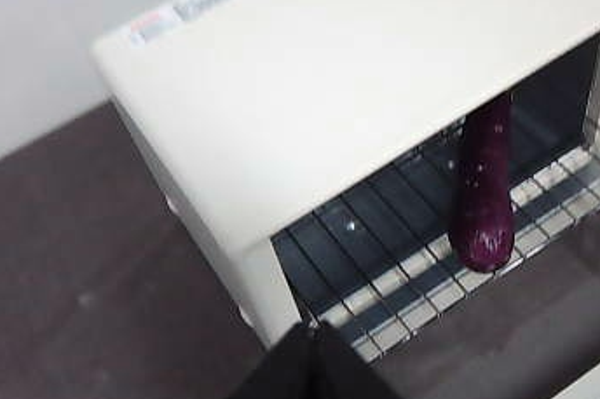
**Question:** so is the eggplant left of the tool tip or what
**Answer:** nope

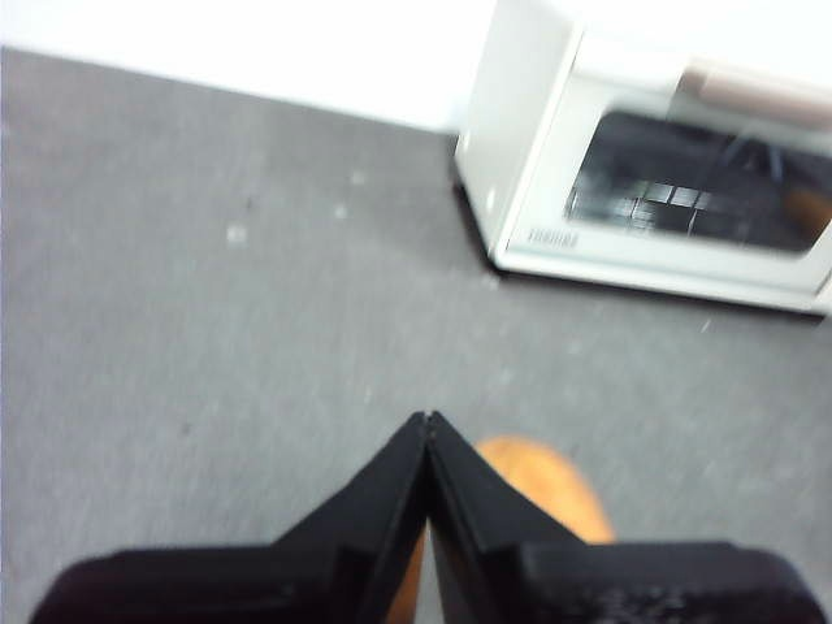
**Question:** so is the white oven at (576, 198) left of the tool tip or what
**Answer:** nope

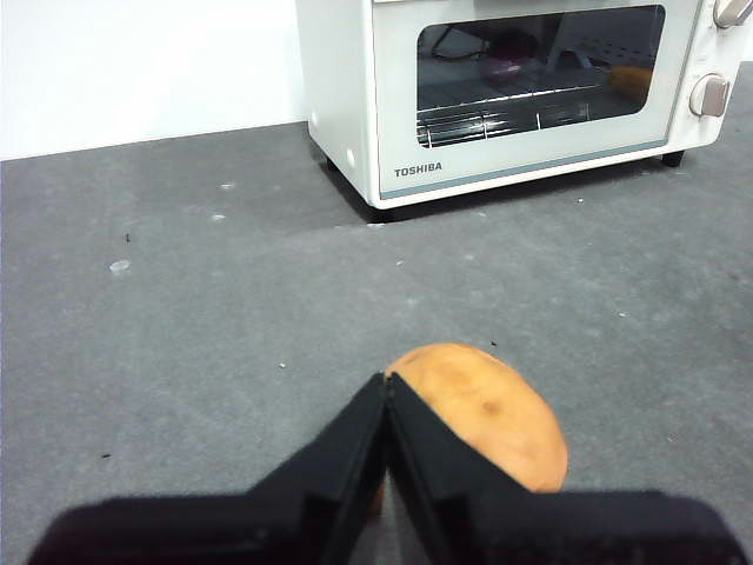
**Question:** so is the white oven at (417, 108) left of the tool tip or what
**Answer:** nope

